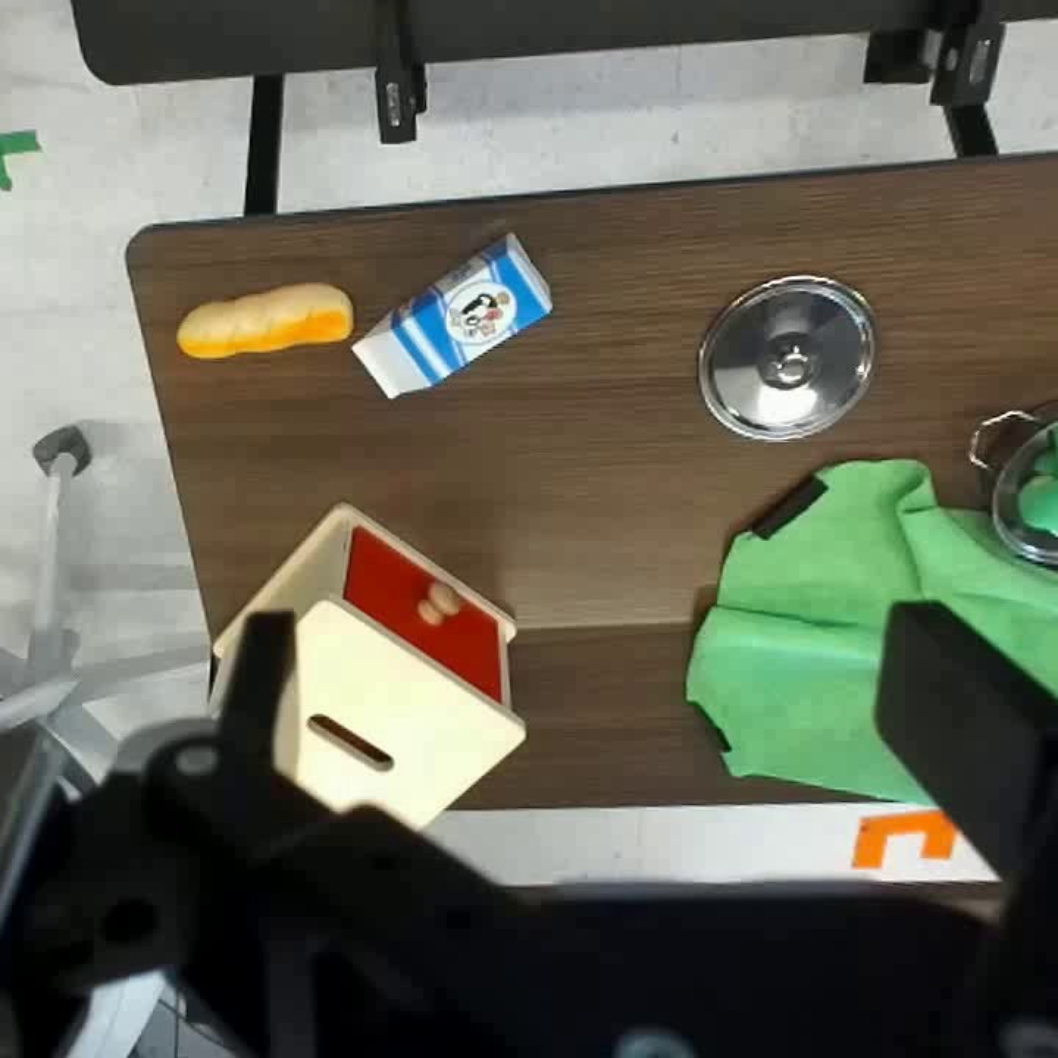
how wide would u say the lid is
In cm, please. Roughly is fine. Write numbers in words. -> ten centimetres
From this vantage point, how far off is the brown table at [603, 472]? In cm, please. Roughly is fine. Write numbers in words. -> sixty-five centimetres
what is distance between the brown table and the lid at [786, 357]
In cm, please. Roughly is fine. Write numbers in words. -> twelve centimetres
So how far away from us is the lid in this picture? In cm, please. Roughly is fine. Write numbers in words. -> sixty-one centimetres
